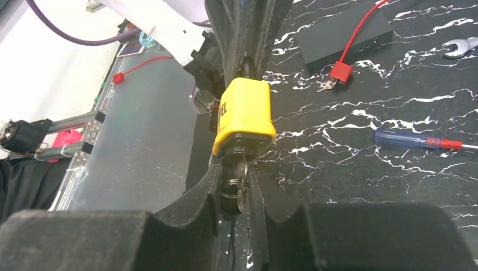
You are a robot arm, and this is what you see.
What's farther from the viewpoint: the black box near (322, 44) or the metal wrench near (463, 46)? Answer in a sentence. The black box, it's more distant.
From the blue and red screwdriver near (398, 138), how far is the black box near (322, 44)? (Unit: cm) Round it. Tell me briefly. Straight line: 24cm.
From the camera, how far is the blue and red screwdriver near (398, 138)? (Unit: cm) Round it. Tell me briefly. Approximately 35cm.
